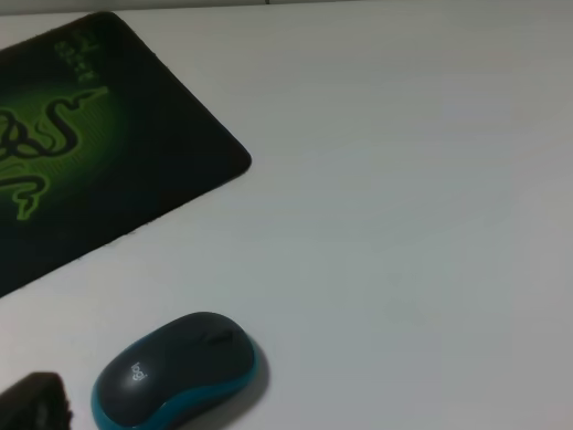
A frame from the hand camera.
- On which side, left or right, of the fingers is the mouse seen at (x=178, y=379)? Answer in JSON.
- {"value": "left"}
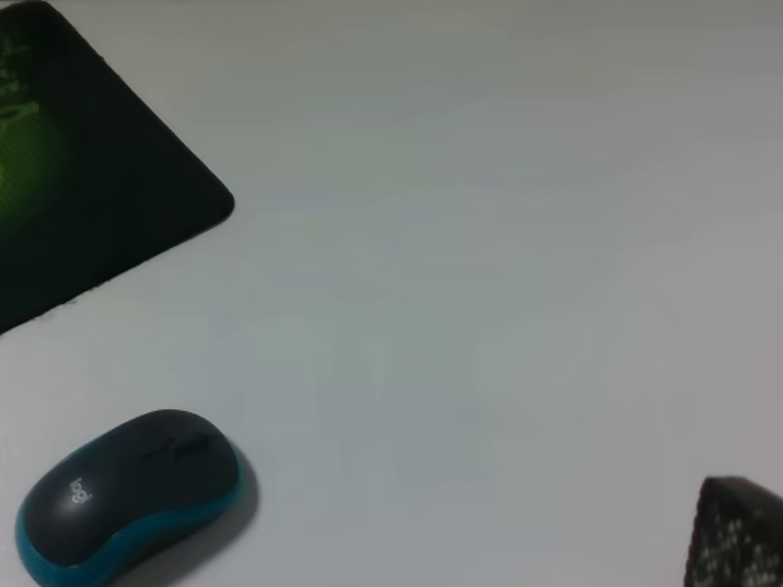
- On which side, left or right, of the fingers is the mouse seen at (x=127, y=503)? Answer in JSON.
- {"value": "left"}
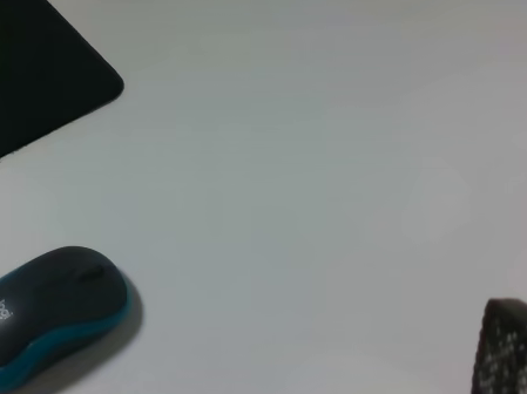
- On which side, left or right, of the fingers is the mouse seen at (x=45, y=331)? Answer in JSON.
- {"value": "left"}
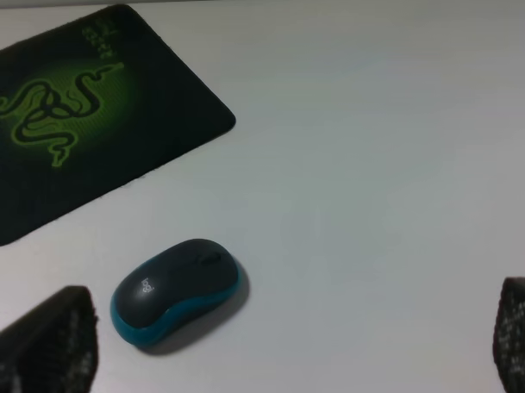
- On which side, left or right, of the fingers is the mouse seen at (x=177, y=292)? Answer in JSON.
- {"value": "left"}
